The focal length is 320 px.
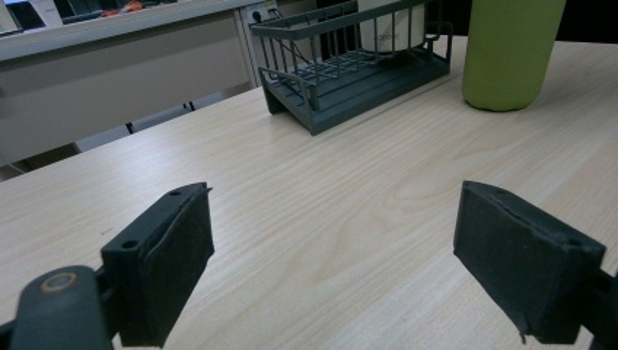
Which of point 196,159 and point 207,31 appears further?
point 207,31

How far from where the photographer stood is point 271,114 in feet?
1.320

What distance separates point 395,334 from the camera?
0.147 metres

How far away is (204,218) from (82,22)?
1578 mm

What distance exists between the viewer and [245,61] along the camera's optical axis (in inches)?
65.08

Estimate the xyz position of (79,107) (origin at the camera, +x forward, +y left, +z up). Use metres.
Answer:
(1.325, 0.969, 0.287)

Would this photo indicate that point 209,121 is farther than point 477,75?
Yes

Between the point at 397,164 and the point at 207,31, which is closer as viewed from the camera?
the point at 397,164

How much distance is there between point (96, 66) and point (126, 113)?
0.221 m

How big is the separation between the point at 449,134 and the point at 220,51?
150.4 centimetres

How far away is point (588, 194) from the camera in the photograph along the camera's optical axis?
202mm

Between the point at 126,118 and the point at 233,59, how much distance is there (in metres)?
0.592

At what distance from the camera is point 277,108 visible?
397 millimetres

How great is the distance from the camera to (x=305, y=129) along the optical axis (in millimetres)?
350

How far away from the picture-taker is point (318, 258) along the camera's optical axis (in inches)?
7.57

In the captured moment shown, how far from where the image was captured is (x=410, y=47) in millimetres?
371

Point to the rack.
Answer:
(350, 69)

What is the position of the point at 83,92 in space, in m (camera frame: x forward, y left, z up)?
(1.310, 0.940, 0.345)
